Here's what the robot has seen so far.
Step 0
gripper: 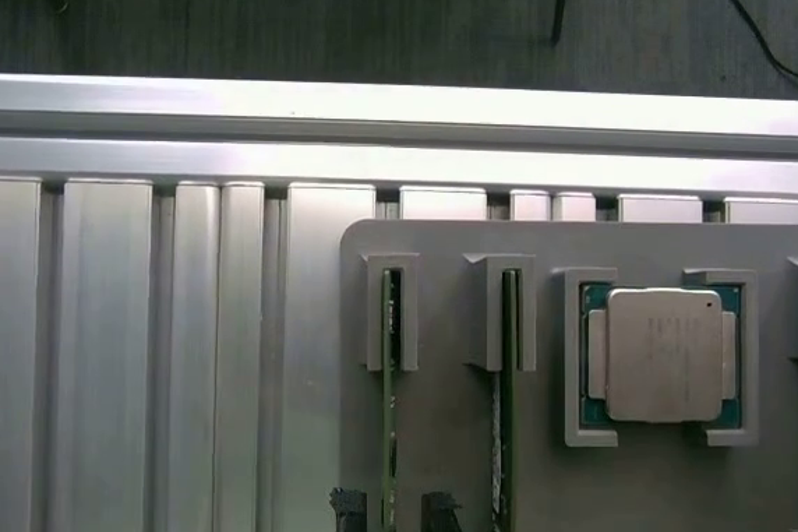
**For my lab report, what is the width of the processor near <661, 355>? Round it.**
around 5 centimetres

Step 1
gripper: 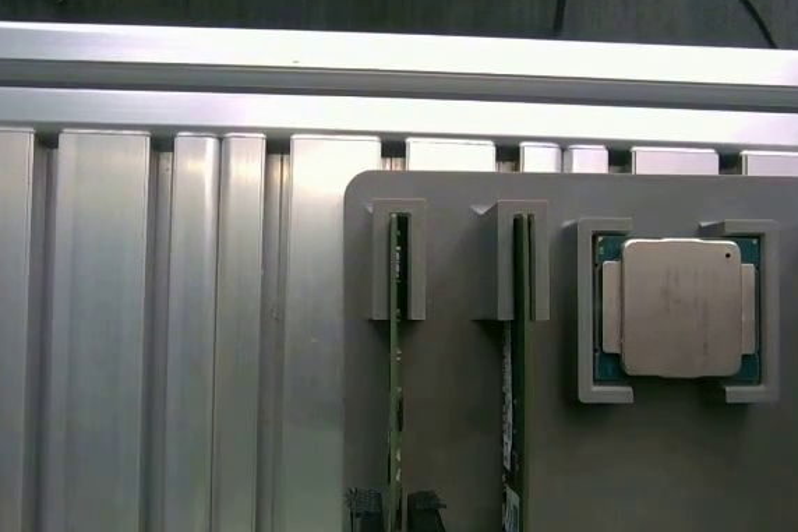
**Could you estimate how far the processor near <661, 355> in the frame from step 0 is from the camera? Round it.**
around 18 centimetres

